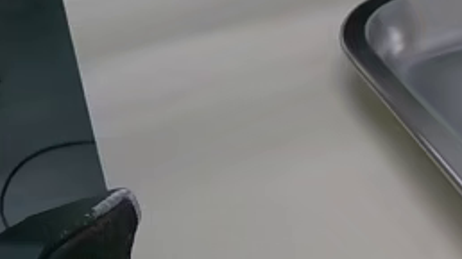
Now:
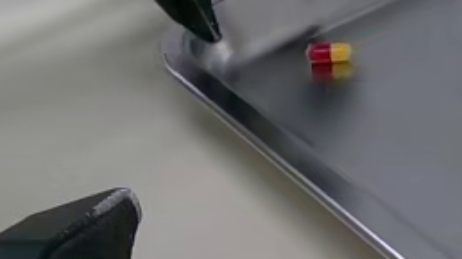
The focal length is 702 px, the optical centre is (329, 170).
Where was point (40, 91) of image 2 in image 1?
[226, 49]
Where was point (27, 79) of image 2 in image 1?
[217, 36]
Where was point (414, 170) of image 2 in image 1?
out of view
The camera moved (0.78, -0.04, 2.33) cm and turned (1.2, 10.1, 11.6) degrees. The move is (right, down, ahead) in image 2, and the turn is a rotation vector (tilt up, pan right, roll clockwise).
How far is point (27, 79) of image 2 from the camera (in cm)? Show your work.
In image 1: (217, 36)
Lens distortion: small
Without the rotation = (217, 36) rotated by (-1.2, -10.1, -11.6) degrees = (62, 84)
Shift in x = 62 - 27 = 35 px
Pixels from centre = 62 - 329 = -267 px
Depth = (focal length × move right - pixels from centre × move ahead) / shift = (702 × 0.78 - (-267) × 2.33) / 35 = (547.56 - (-622.11)) / 35 = 1169.67 / 35 = 33.4 cm
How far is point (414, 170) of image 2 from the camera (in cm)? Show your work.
In image 1: out of view, so can't triangulate
Estimated depth ≈ 24.3 cm
